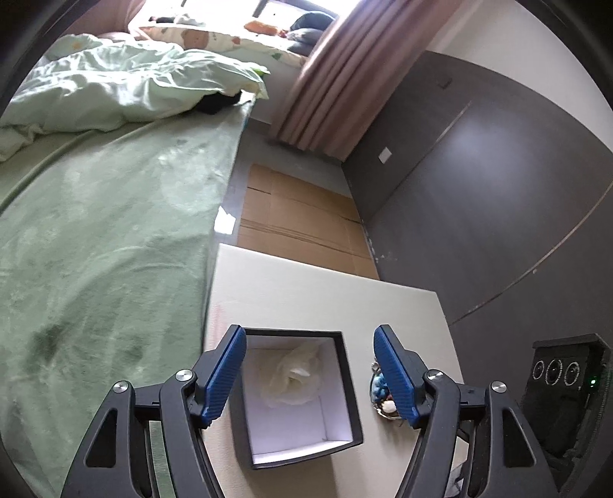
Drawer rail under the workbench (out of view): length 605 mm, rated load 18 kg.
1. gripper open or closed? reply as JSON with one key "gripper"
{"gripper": "open"}
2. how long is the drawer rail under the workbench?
The drawer rail is 605 mm long.
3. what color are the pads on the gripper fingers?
The finger pads are blue.
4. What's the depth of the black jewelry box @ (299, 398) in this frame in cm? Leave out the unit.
20.8
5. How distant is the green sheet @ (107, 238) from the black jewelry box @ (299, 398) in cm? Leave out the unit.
27.8
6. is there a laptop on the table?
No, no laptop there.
